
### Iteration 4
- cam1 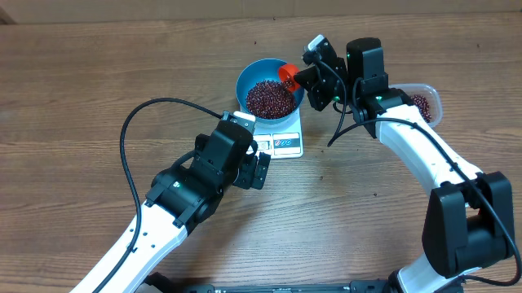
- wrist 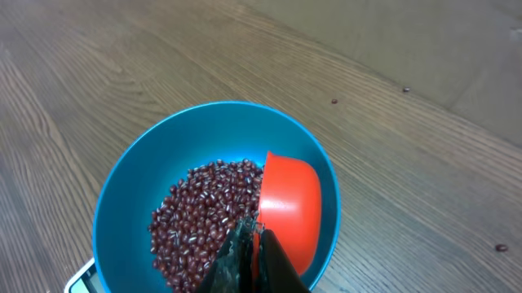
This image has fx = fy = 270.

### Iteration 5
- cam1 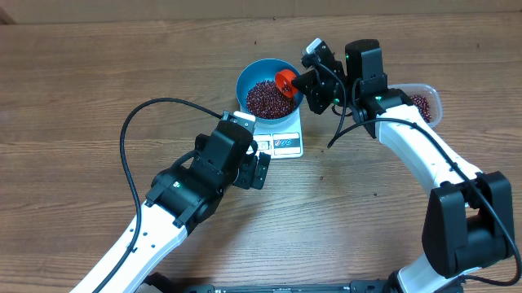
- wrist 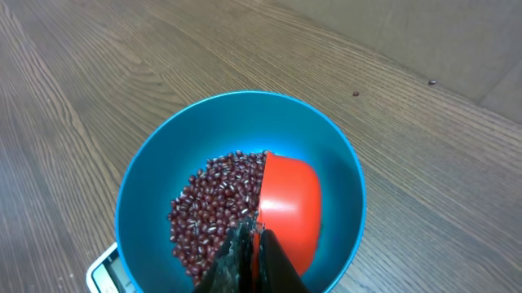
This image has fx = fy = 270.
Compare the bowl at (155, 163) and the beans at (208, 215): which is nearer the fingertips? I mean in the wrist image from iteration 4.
the beans
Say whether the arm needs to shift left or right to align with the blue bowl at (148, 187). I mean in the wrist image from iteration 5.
left
